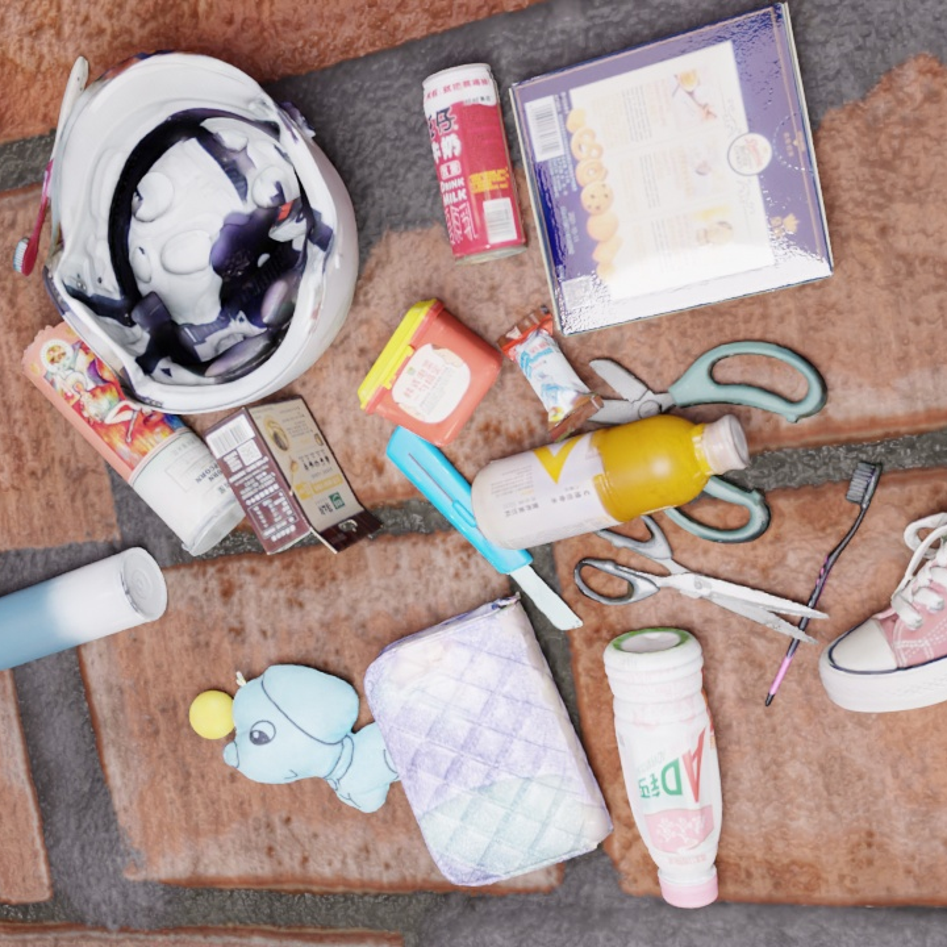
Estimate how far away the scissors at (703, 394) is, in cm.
85.4
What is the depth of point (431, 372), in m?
0.846
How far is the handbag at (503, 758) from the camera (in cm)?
91.1
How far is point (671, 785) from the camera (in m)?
0.836
